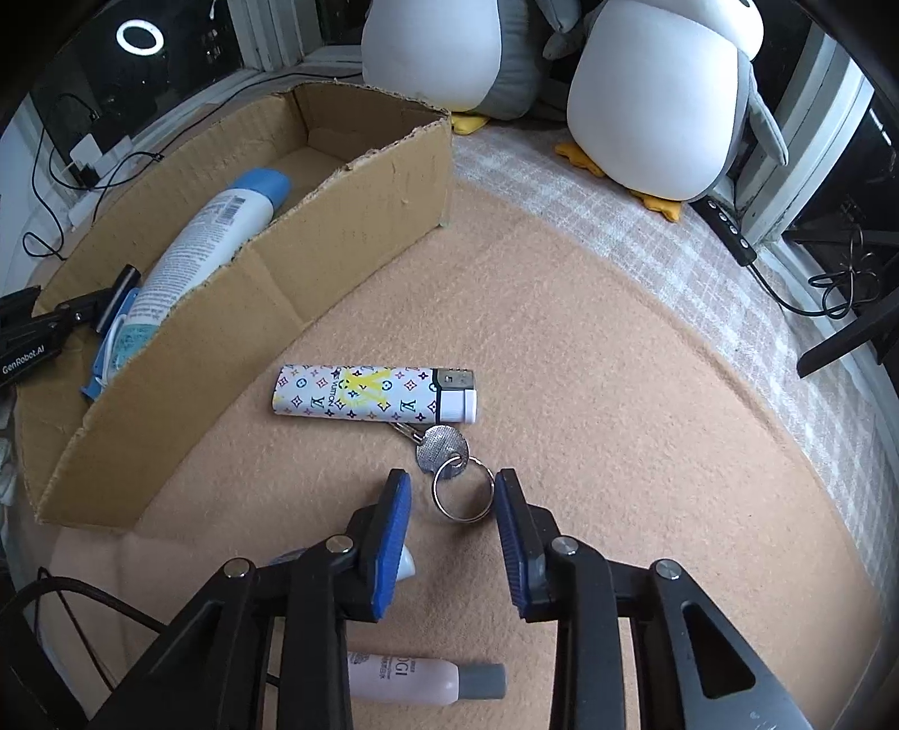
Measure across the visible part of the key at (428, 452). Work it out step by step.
Real size ≈ 1.7 cm
Opposite edges: (428, 472), (430, 427)
Apparent size = √((430 - 428)² + (472 - 427)²) = 45 px
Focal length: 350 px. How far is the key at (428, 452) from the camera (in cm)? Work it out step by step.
Depth = focal length × real size / apparent size = 350 × 1.7 / 45 = 13.2 cm
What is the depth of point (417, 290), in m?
0.159
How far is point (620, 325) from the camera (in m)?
0.154
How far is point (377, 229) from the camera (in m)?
0.134
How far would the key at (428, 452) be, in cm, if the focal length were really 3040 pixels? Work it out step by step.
Depth = focal length × real size / apparent size = 3040 × 1.7 / 45 = 114.8 cm
